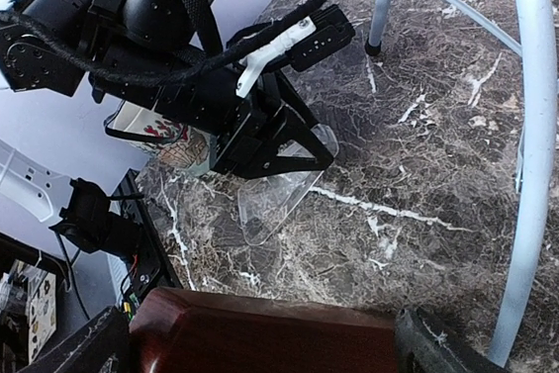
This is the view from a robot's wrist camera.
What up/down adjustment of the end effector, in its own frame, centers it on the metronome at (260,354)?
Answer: 1.0 centimetres down
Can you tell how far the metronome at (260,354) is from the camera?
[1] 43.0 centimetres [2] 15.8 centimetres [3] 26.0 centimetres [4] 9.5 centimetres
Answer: 4
